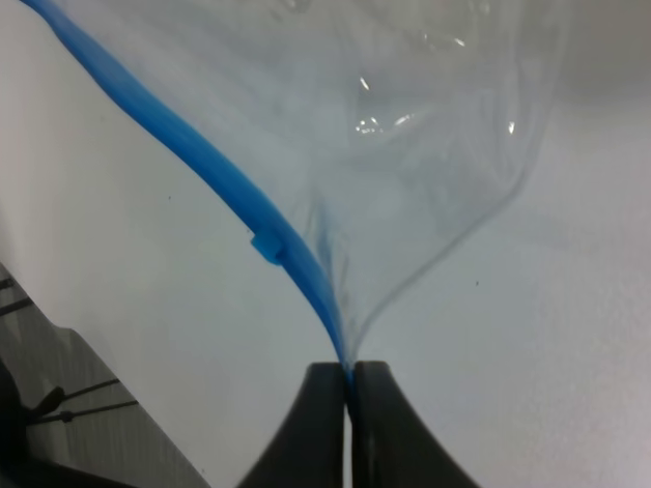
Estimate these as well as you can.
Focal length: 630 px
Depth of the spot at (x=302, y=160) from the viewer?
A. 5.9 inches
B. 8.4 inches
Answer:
B. 8.4 inches
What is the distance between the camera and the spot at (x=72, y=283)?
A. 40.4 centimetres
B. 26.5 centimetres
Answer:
A. 40.4 centimetres
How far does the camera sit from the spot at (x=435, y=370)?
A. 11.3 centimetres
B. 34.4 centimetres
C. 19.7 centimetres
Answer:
C. 19.7 centimetres
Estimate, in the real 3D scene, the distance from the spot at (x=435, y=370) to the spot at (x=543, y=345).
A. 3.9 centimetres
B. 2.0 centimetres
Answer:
A. 3.9 centimetres
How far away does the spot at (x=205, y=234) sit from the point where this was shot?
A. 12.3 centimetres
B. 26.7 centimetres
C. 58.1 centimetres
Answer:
B. 26.7 centimetres
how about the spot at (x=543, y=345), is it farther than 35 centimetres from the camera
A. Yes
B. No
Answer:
B. No
